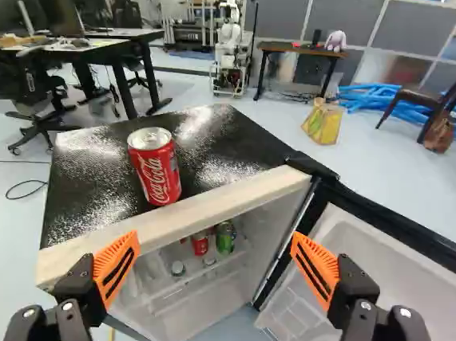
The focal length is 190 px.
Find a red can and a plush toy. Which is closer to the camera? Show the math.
Red can: at (153, 158), depth ≈ 24.0 cm
Plush toy: at (336, 41), depth ≈ 219.9 cm
Compare the depths: 24.0 < 219.9
Closer to the camera: red can
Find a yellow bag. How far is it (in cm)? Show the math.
Location: (322, 125)
Edge pixels: (309, 115), (339, 129)
Size in pixels = √((339 − 309)² + (129 − 115)²) = 33 px
Real size ≈ 36.1 cm
Distance from the camera = focal length × real size ÷ size in pixels = 190 × 36.1 ÷ 33 = 207.8 cm
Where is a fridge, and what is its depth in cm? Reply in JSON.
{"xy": [165, 304], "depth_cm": 73.5}
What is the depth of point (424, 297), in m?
0.300
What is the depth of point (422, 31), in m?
2.181
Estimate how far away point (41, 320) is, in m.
0.099
